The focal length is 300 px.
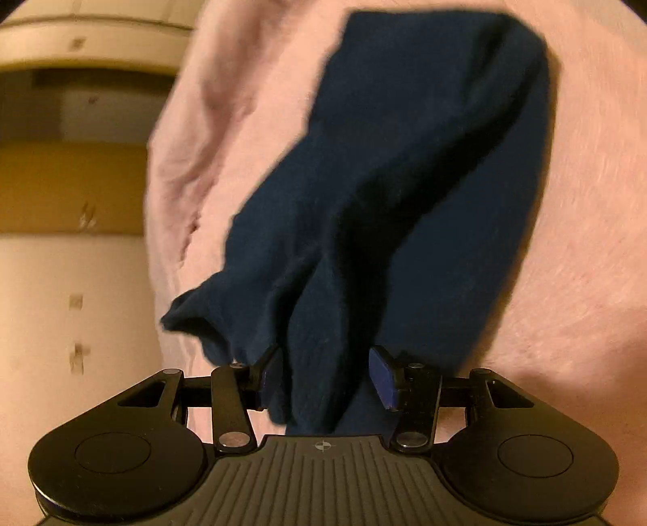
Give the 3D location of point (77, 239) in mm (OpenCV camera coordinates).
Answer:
(-1542, -256, 1460)

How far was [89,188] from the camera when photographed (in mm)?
1550

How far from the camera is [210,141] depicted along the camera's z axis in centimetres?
46.2

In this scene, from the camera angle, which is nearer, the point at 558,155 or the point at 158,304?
the point at 558,155

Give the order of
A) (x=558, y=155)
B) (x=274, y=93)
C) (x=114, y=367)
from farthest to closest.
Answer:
1. (x=114, y=367)
2. (x=274, y=93)
3. (x=558, y=155)

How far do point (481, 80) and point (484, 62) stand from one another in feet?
0.047

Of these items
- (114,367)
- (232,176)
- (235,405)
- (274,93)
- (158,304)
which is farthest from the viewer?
(114,367)

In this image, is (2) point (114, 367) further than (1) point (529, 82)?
Yes

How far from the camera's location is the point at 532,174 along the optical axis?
11.3 cm

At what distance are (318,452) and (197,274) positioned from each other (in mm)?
560

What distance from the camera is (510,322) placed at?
0.124m

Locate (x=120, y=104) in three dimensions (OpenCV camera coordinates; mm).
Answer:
(-2049, -1810, 2214)

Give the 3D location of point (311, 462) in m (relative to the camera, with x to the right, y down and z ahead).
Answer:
(-0.001, 0.036, 0.051)

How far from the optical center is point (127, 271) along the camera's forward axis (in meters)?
1.626

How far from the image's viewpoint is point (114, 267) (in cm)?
157.6

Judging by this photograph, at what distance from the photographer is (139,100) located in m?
2.284

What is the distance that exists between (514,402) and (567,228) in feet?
0.301

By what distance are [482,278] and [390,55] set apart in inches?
6.58

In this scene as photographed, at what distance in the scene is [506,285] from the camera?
126mm

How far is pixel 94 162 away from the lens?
63.44 inches

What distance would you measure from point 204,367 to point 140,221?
64.80 inches

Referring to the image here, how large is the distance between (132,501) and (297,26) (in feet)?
1.452
